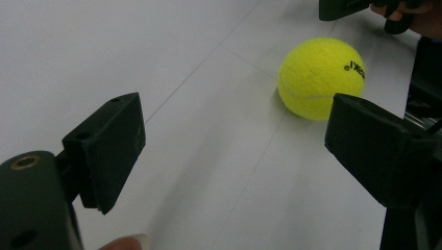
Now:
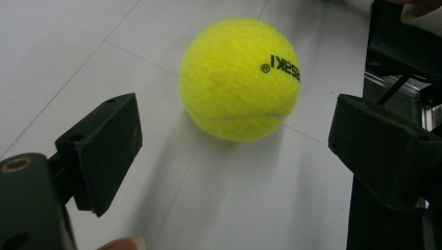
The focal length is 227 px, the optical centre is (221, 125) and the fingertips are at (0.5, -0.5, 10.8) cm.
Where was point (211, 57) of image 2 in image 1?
[312, 58]
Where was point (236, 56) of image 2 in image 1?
[329, 58]
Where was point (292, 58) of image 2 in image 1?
[362, 65]
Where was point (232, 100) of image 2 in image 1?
[323, 85]
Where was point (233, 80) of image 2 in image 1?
[326, 72]
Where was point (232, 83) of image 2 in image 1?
[325, 74]
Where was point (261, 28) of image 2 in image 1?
[344, 44]
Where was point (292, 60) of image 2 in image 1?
[362, 67]
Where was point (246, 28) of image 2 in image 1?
[335, 43]
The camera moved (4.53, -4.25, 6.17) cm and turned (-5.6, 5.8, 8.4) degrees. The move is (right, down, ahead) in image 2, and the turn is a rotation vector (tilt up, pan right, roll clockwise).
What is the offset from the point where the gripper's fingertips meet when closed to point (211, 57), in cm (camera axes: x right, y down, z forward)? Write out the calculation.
Match in image 1: (312, 58)
Lens distortion: small
With the camera's turn undone = (312, 58) rotated by (5.6, -5.8, -8.4) degrees = (277, 25)
Parallax in x = 277 - 211 = 66 px
Pixels from centre = 277 - 221 = 56 px
Depth = (focal length * move right - pixels from centre * move ahead) / parallax = (227 * 4.53 - 56 * 6.17) / 66 = (1028.31 - 345.52) / 66 = 682.79 / 66 = 10.3 cm
Right of the camera = (x - centre x) * depth / focal length = (211 - 221) * 10.3 / 227 = -0.5 cm
Down from the camera = (y - centre y) * depth / focal length = (57 - 125) * 10.3 / 227 = -3.1 cm
From the fingertips = (right, down, depth) - fingertips = (-0.5, -3.1, 10.3) - (0.5, -0.5, 10.8) = (-1.0, -2.6, -0.5) cm
Would closing now pinch that exact spot? no
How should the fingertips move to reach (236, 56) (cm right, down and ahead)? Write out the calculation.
Match in image 1: (329, 58)
Lens distortion: small
With the camera's turn undone = (329, 58) rotated by (5.6, -5.8, -8.4) degrees = (293, 23)
Parallax in x = 293 - 236 = 57 px
Pixels from centre = 293 - 221 = 72 px
Depth = (focal length * move right - pixels from centre * move ahead) / parallax = (227 * 4.53 - 72 * 6.17) / 57 = (1028.31 - 444.24) / 57 = 584.07 / 57 = 10.2 cm
Right of the camera = (x - centre x) * depth / focal length = (236 - 221) * 10.2 / 227 = 0.7 cm
Down from the camera = (y - centre y) * depth / focal length = (56 - 125) * 10.2 / 227 = -3.1 cm
From the fingertips = (right, down, depth) - fingertips = (0.7, -3.1, 10.2) - (0.5, -0.5, 10.8) = (0.2, -2.6, -0.6) cm
Would closing now pinch that exact spot? no
